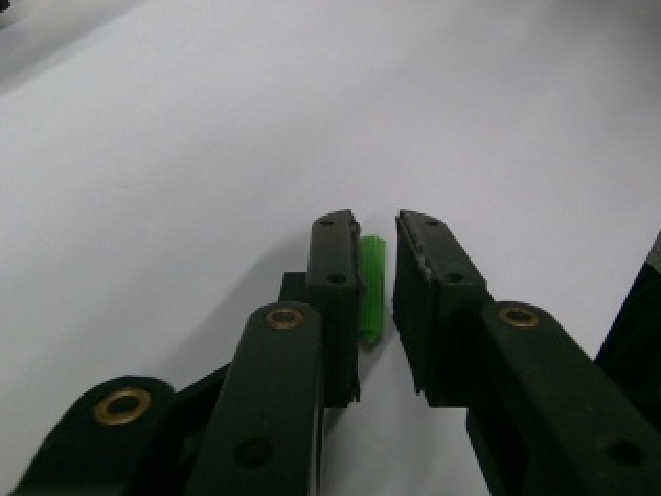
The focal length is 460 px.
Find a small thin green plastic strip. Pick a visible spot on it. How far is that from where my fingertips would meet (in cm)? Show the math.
Where the fingertips would meet: pixel (365, 231), depth ≈ 10.8 cm
Small thin green plastic strip: pixel (371, 325), depth ≈ 9.8 cm
Ahead = object depth − fingertip depth = 9.8 − 10.8 = -1.0 cm
Right of the fingertips ≈ 0.1 cm
Down from the fingertips ≈ 2.1 cm
Total distance = √(ahead² + right² + down²) = √((-1.0)² + 0.1² + 2.1²) = 2.3 cm
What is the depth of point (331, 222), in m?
0.096
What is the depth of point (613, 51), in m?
0.177
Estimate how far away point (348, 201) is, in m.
0.124
